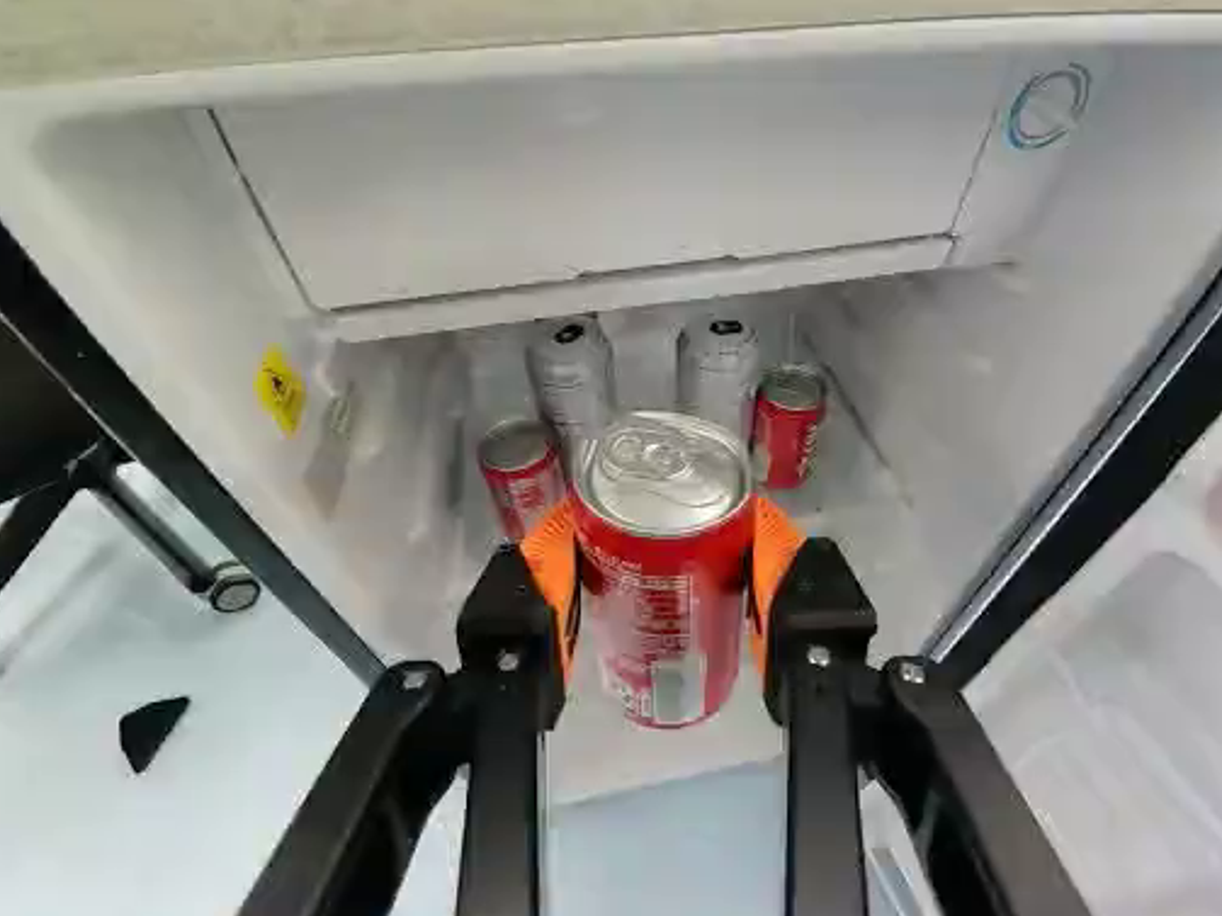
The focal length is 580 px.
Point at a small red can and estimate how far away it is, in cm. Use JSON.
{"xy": [790, 402], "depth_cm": 45.1}
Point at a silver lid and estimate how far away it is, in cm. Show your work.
Location: (659, 475)
Edges: (576, 473), (747, 473)
Span in the image = 747 - 576 = 171 px
Actual span ~ 4.9 cm
Distance from the camera = focal length * actual span / span in the image = 580 * 4.9 / 171 = 16.6 cm
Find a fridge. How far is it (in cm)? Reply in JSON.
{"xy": [1060, 176], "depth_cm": 29.9}
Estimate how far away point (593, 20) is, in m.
0.143
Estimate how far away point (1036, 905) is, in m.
0.082
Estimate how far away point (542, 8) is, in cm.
13.8
